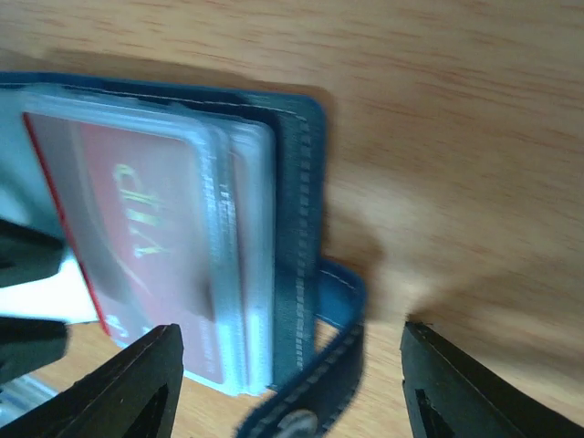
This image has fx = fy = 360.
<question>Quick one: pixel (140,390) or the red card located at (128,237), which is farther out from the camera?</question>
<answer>the red card located at (128,237)</answer>
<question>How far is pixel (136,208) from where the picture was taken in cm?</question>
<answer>about 9.1 cm</answer>
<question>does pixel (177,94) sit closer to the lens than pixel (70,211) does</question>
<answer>yes</answer>
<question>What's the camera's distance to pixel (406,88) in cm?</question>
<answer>about 6.5 cm</answer>
